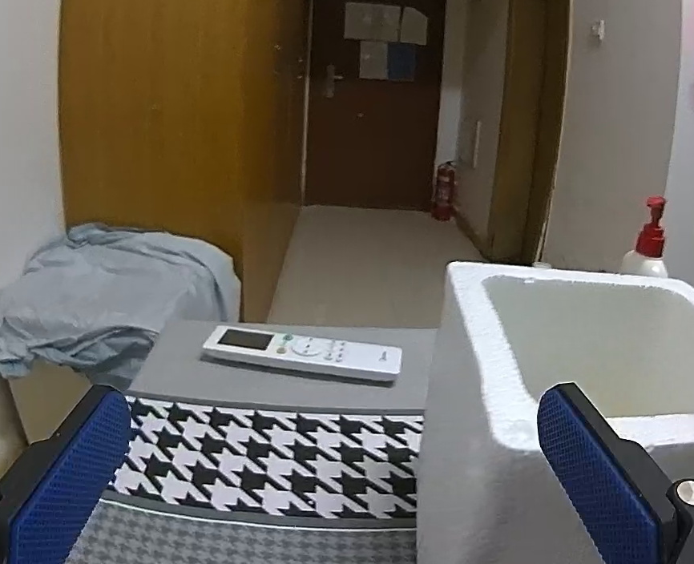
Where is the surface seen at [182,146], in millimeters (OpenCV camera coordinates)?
(-463, -377, 1297)

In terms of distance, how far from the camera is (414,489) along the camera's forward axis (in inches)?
13.08

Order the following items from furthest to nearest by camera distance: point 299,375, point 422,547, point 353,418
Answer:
point 299,375, point 353,418, point 422,547

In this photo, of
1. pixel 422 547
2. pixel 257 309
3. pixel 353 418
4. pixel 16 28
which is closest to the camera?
pixel 422 547

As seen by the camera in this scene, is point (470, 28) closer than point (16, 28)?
No

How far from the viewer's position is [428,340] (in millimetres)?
532

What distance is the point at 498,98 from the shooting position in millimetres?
2760

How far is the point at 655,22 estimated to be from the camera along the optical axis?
3.899ft

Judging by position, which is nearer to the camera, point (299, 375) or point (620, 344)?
point (620, 344)

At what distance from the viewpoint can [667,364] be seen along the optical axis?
0.887ft

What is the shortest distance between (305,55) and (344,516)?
3.504 m

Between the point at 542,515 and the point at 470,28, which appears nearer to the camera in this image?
the point at 542,515

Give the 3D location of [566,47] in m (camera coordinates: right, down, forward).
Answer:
(0.984, -1.017, 1.855)

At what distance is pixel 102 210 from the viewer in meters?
1.368

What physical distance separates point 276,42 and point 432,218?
230.2 centimetres

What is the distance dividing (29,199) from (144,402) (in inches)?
42.23

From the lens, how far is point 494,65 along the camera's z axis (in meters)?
2.773

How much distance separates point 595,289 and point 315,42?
12.089 feet

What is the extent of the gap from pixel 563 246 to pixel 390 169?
2103mm

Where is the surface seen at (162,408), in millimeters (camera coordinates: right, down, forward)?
(-157, 111, 393)

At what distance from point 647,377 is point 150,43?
137.1 cm

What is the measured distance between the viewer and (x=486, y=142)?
9.894ft

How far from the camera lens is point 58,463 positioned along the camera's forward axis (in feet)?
0.253
